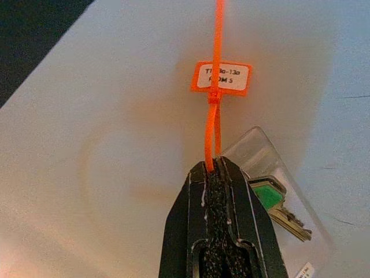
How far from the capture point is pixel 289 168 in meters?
0.112

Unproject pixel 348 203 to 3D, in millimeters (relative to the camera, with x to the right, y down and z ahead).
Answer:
(77, 31, 112)

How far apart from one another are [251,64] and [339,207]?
8.1 cm

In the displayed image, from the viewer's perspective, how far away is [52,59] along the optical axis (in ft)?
0.380

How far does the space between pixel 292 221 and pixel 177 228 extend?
0.076m

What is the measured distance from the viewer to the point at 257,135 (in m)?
0.107

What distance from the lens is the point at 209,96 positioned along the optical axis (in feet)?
0.321

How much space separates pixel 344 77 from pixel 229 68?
0.048 m

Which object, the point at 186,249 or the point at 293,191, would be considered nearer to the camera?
the point at 186,249

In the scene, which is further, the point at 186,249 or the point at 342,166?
the point at 342,166

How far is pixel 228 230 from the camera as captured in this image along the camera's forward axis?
67 mm

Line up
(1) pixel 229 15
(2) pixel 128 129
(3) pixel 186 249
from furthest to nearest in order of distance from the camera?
(2) pixel 128 129 → (1) pixel 229 15 → (3) pixel 186 249

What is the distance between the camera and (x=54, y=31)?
107 millimetres

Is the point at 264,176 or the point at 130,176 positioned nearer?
the point at 264,176

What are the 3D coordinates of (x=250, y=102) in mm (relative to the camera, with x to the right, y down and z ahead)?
(28, -16, 107)

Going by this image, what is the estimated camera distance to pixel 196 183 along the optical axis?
0.083 m

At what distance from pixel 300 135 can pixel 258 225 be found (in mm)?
57

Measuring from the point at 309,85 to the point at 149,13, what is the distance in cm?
7.4

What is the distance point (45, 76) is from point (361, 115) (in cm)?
15.2

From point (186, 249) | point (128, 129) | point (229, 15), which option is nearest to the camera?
point (186, 249)

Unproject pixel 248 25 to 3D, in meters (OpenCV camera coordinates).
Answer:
(0.025, -0.046, 0.097)

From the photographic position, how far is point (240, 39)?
0.100 metres

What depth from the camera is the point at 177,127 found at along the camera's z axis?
11.5cm
